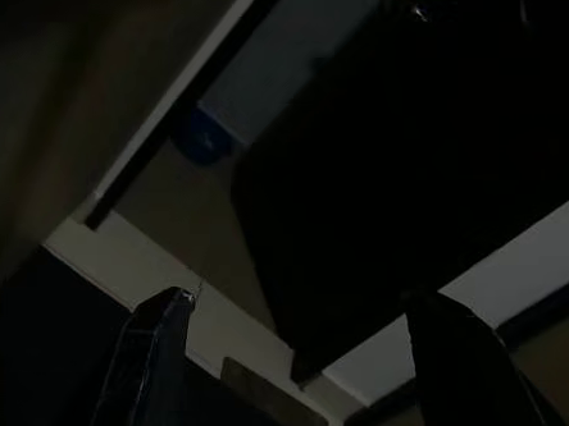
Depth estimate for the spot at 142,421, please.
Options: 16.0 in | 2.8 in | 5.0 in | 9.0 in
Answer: 2.8 in
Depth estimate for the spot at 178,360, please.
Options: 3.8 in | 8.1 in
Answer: 3.8 in
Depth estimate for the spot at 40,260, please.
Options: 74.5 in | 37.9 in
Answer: 37.9 in
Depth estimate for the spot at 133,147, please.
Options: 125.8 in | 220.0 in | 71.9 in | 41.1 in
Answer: 41.1 in
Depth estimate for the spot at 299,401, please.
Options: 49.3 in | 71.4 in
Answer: 49.3 in
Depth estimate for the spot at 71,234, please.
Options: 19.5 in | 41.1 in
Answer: 41.1 in
